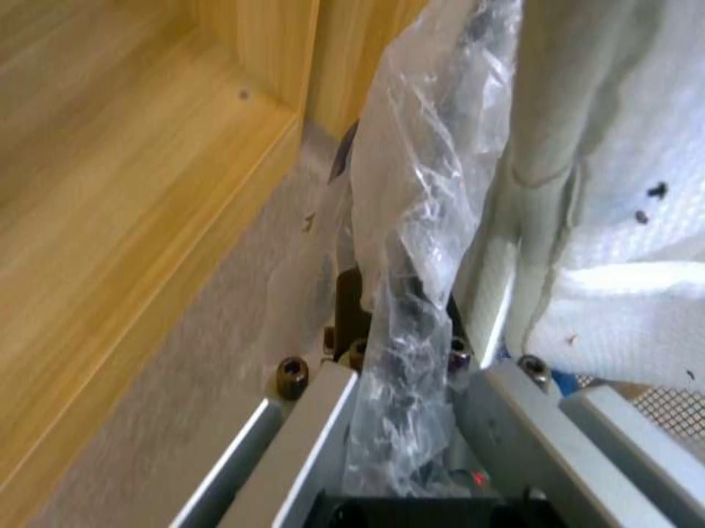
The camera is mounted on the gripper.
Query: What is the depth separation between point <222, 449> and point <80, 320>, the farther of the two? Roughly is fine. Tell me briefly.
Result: Point <80, 320> sits 0.29 m further back.
